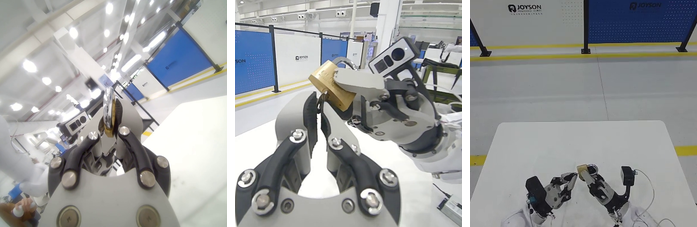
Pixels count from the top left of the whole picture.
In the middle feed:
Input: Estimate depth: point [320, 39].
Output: 341.8 cm
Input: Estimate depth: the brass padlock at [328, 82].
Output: 12.4 cm
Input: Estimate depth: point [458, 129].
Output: 19.9 cm
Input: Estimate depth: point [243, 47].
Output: 179.7 cm
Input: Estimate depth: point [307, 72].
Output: 333.7 cm
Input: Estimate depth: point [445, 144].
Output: 20.1 cm
